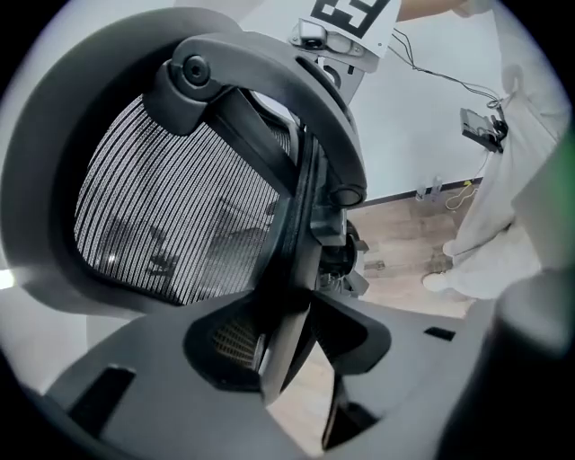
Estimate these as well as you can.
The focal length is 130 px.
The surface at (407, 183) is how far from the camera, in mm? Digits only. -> 713
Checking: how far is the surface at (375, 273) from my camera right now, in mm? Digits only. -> 788
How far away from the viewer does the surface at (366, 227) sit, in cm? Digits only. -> 94
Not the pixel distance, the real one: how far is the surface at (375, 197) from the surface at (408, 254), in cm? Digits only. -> 49
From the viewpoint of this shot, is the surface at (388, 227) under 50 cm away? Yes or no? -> no
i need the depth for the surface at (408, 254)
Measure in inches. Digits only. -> 27
